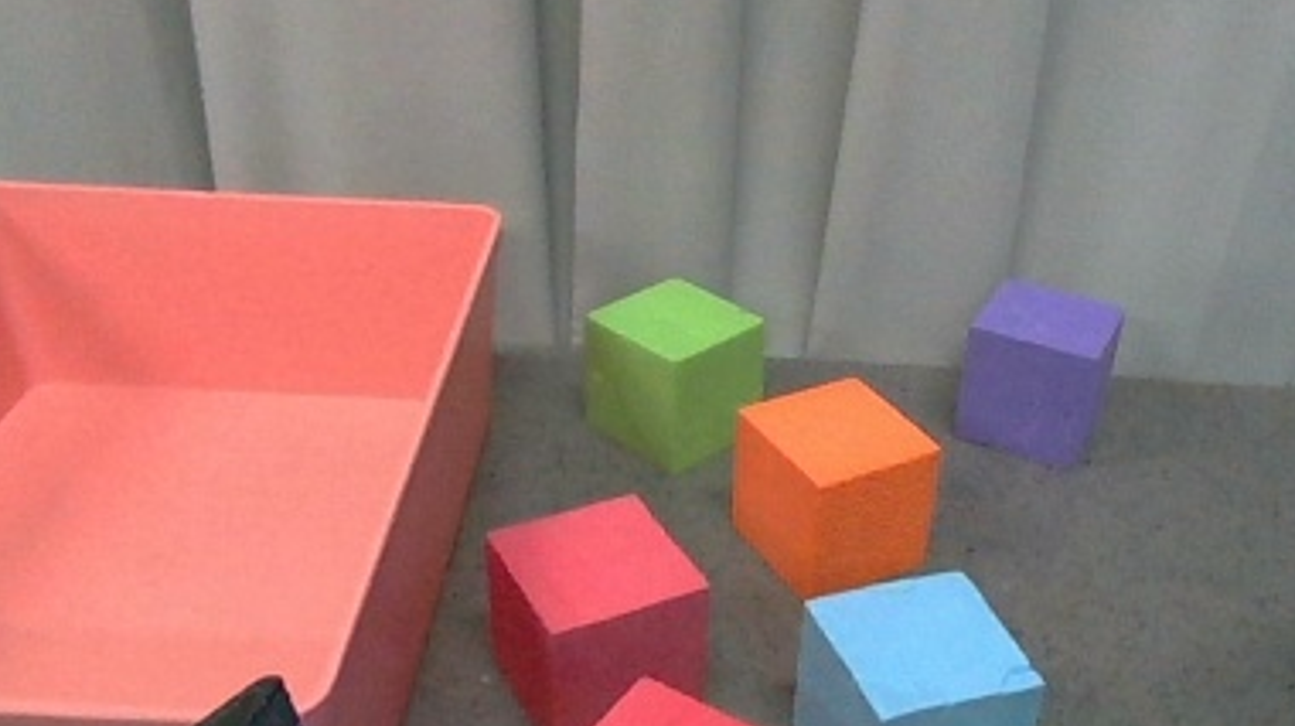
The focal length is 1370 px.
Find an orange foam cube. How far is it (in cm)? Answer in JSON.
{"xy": [840, 478], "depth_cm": 52.9}
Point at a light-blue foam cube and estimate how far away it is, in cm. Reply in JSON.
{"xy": [921, 700], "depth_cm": 42.5}
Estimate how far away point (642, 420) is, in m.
0.63
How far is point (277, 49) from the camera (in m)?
0.65
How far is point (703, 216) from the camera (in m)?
0.68
